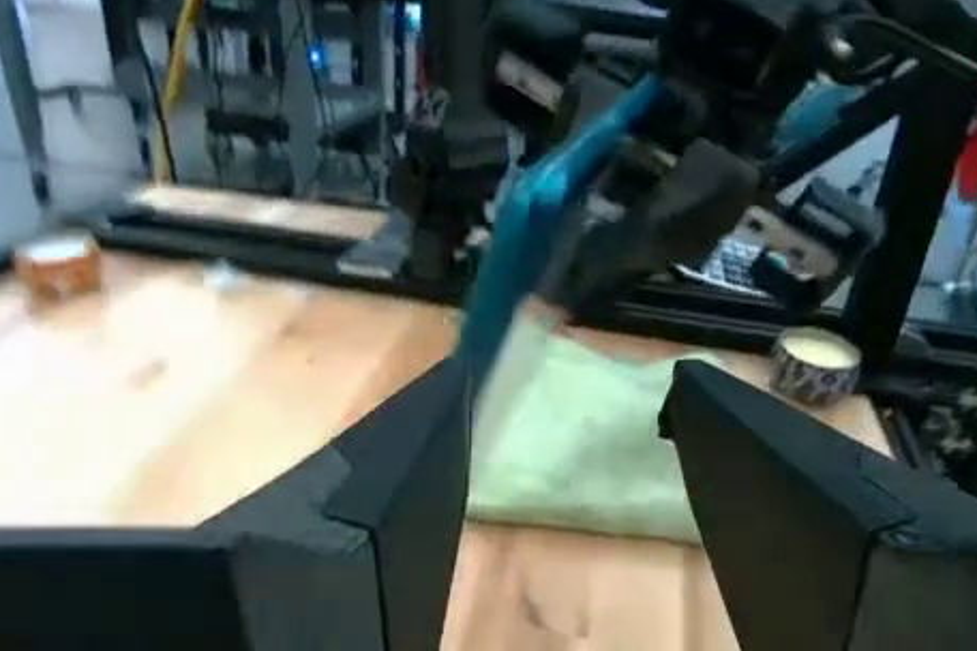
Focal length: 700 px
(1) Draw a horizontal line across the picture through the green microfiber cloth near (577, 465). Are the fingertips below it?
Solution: no
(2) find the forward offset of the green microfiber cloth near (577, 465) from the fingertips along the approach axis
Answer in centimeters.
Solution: 26.3
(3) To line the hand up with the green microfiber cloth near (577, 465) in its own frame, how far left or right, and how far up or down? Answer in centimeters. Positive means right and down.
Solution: 2.5, 20.1
